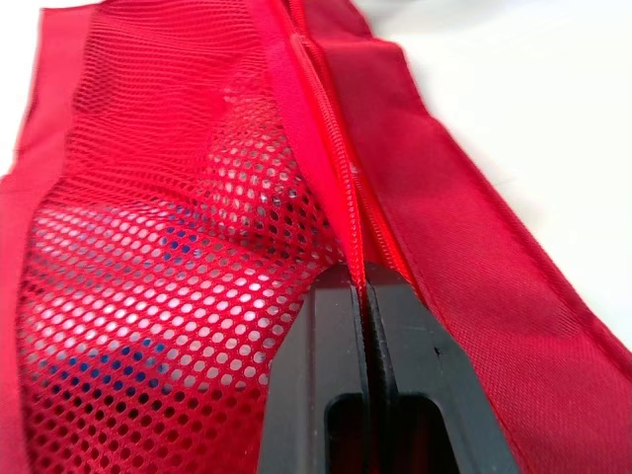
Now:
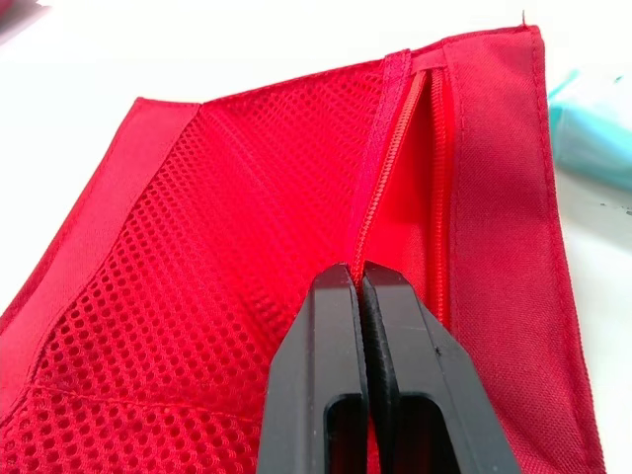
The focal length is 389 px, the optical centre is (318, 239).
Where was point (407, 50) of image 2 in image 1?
out of view
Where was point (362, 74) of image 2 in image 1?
out of view
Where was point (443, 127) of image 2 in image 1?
out of view
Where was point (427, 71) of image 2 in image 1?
out of view
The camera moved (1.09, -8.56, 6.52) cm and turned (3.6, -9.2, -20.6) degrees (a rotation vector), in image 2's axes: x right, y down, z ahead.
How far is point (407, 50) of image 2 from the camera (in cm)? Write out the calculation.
In image 1: out of view, so can't triangulate
Depth ≈ 13.5 cm
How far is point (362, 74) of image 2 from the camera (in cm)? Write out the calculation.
In image 1: out of view, so can't triangulate
Depth ≈ 15.1 cm
